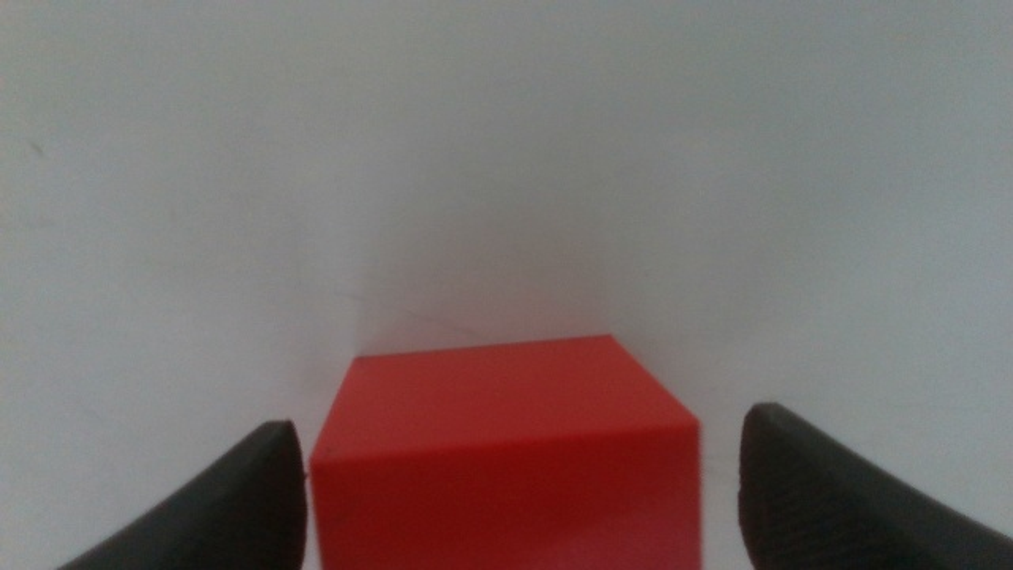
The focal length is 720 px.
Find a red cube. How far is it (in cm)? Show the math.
Pixel: (505, 459)
Endpoints: (314, 452), (700, 452)
Size in the image = 700 - 314 = 386 px
Physical size ≈ 5.6 cm
Depth = focal length × physical size / size in the image = 720 × 5.6 / 386 = 10.4 cm
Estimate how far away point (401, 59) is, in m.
0.137
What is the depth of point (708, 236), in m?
0.151
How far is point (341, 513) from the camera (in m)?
0.096
